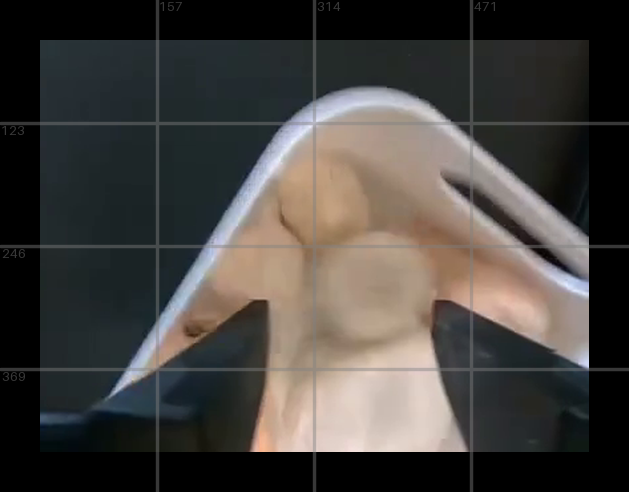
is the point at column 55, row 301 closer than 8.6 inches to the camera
yes

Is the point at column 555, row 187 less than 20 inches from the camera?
yes

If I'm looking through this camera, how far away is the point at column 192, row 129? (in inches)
6.5

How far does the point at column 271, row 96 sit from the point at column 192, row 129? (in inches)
1.3

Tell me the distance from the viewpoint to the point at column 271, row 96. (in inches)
6.6

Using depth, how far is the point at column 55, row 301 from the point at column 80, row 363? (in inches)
1.1

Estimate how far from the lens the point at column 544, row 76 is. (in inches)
7.1

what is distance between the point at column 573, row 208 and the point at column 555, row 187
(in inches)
0.5

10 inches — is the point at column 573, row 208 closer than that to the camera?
yes

